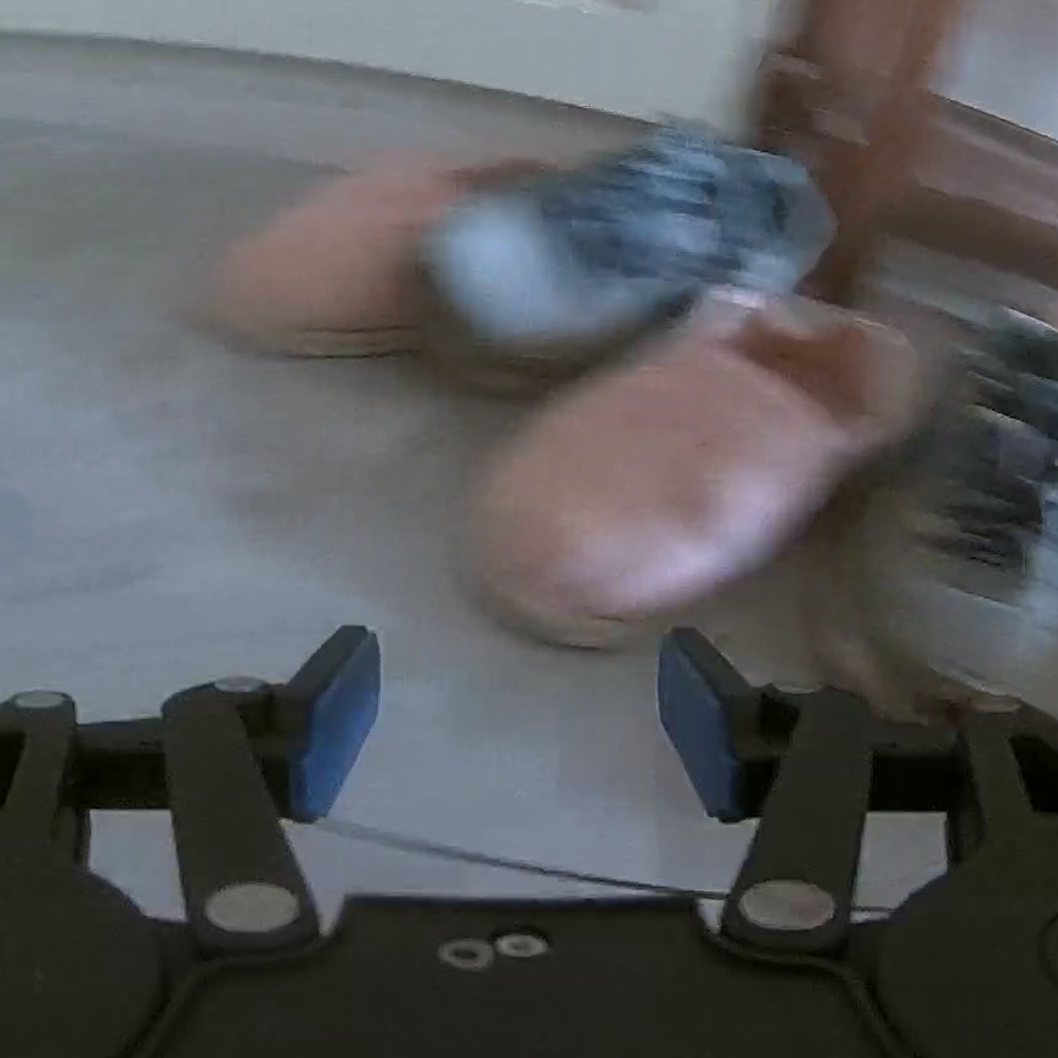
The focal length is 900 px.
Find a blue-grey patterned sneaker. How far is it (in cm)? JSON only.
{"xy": [549, 274], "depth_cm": 36.5}
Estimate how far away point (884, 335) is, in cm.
40.4
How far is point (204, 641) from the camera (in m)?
0.275
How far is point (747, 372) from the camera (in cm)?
36.4
